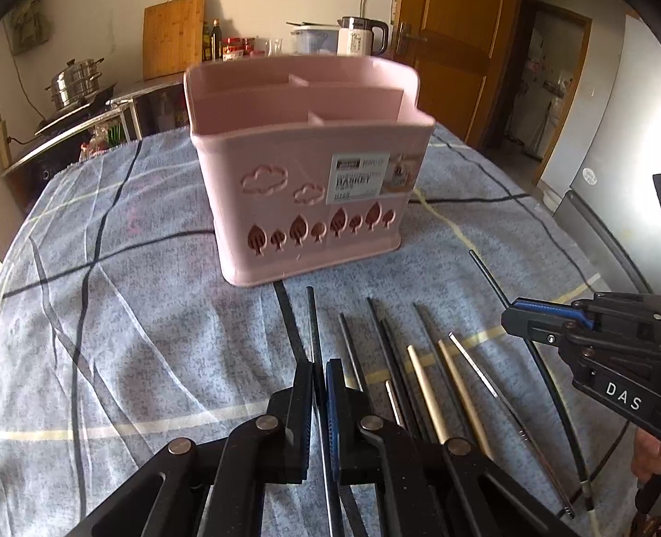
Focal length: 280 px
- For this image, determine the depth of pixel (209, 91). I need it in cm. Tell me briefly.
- 15.4cm from the camera.
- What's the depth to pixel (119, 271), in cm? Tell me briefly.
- Approximately 18.7cm.
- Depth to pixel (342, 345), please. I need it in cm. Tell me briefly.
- I'd estimate 16.7cm.
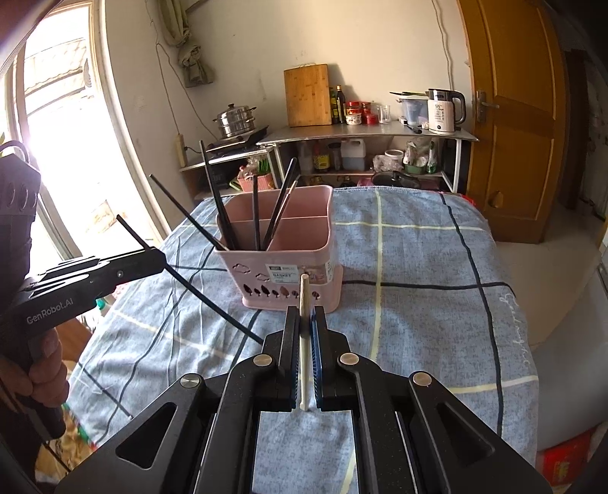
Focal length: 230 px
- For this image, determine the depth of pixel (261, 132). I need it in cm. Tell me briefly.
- 138.5cm from the camera.
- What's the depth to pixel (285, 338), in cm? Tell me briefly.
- Approximately 9.2cm.
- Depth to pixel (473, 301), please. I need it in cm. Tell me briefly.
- I'd estimate 25.9cm.
